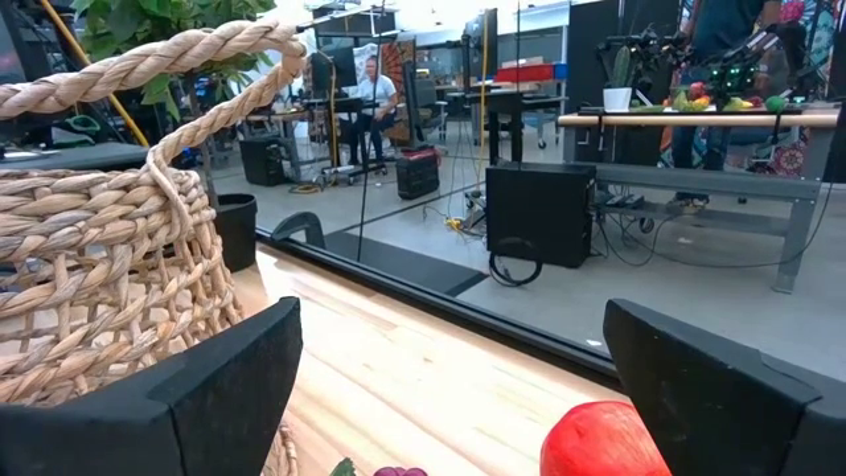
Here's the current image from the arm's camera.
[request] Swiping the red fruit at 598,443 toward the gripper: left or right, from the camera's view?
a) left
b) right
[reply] a) left
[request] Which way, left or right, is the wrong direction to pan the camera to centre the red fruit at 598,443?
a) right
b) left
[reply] b) left
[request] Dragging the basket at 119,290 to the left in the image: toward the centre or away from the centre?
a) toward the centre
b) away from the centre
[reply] b) away from the centre
